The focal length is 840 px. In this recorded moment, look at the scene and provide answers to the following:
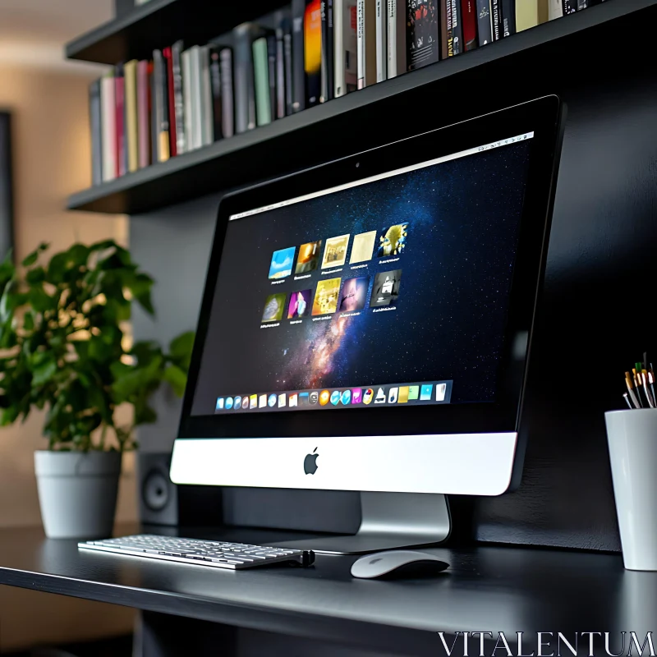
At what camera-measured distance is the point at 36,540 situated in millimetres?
1371

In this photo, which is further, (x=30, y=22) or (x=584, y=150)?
(x=30, y=22)

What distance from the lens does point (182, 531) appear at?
56.8 inches

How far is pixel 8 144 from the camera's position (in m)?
2.96

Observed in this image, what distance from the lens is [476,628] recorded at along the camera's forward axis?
1.91ft

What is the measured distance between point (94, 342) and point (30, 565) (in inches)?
23.9

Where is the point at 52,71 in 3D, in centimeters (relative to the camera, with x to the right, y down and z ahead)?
(-103, -96, 311)

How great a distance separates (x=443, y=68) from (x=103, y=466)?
89 centimetres

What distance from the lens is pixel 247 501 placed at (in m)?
1.61

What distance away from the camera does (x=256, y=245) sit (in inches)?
51.3

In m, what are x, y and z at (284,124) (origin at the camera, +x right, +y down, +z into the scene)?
(-0.07, -0.33, 1.36)

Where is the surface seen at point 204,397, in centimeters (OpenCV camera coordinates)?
(-19, 11, 129)

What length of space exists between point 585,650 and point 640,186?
74cm

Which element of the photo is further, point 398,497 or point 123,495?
point 123,495

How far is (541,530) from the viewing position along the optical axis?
1157 mm

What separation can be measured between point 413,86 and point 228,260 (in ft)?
1.32

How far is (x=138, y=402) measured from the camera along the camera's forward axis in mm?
1588

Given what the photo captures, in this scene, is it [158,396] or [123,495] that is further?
[123,495]

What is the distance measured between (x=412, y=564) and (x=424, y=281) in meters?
0.36

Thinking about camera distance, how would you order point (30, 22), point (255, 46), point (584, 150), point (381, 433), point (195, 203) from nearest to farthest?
point (381, 433)
point (584, 150)
point (255, 46)
point (195, 203)
point (30, 22)

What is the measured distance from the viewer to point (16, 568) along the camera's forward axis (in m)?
1.01

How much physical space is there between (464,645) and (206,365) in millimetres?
821

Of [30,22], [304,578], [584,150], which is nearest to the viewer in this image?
[304,578]
